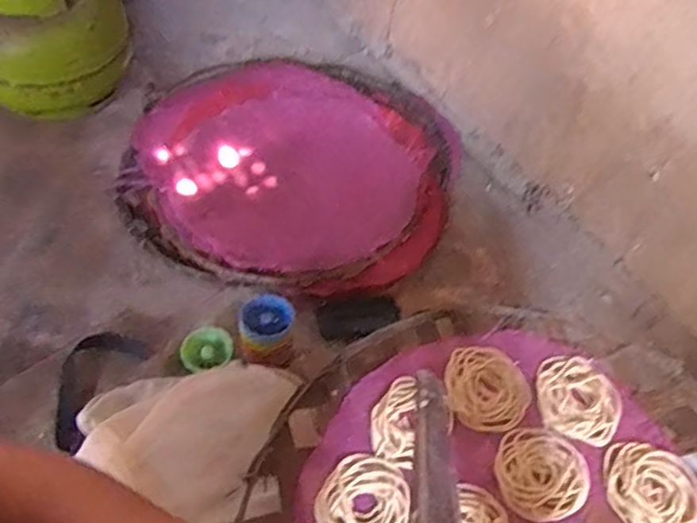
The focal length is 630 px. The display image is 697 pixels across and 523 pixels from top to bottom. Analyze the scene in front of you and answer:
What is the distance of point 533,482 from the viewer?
0.476 m

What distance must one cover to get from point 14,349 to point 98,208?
240 mm

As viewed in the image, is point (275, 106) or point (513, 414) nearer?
point (513, 414)

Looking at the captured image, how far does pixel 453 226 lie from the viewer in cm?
95.6

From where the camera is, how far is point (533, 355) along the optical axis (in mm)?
546

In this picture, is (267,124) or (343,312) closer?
(343,312)

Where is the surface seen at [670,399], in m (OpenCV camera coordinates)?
(0.274, 0.117, 0.535)

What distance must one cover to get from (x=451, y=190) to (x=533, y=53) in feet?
0.765

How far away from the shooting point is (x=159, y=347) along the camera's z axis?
0.797 m

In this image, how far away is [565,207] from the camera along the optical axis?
3.010ft

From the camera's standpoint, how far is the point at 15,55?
0.903 metres

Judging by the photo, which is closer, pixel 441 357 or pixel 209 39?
pixel 441 357

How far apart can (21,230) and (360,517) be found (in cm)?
69.0

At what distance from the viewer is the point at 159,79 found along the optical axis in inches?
45.82

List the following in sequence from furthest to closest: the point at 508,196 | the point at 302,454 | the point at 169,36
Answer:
1. the point at 169,36
2. the point at 508,196
3. the point at 302,454

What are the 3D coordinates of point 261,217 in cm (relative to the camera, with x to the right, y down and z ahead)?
(-12.4, -6.3, 89.6)

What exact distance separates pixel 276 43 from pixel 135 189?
49.9 centimetres

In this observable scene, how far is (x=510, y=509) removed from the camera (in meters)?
0.464

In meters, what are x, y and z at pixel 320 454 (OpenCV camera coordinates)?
(-0.021, 0.143, 0.465)

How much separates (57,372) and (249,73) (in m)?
0.590

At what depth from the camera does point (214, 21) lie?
4.047ft

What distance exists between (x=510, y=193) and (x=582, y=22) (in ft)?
0.934

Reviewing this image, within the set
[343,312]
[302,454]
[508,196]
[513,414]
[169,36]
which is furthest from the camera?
[169,36]
